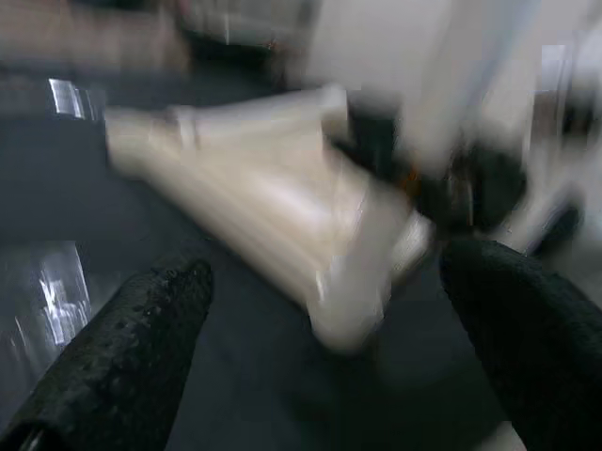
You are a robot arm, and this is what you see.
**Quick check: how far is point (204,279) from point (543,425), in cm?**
roughly 7.4 centimeters

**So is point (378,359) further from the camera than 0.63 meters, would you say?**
No

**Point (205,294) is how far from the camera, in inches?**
3.7 inches from the camera.

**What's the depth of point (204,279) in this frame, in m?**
Estimated at 0.094 meters.

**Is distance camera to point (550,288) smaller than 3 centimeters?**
No

